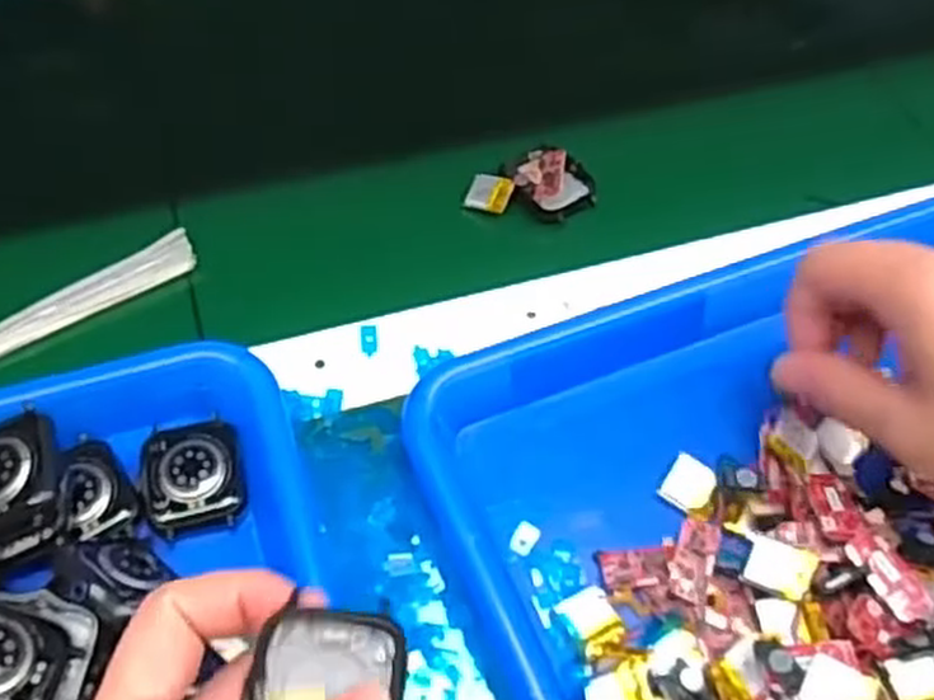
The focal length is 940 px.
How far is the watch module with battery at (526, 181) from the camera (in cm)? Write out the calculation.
Edge pixels: (463, 198), (595, 197)
True size ≈ 6.7 cm
Size in pixels = √((595 − 463)² + (198 − 197)²) = 132 px
Depth = focal length × true size ÷ size in pixels = 940 × 6.7 ÷ 132 = 47.7 cm
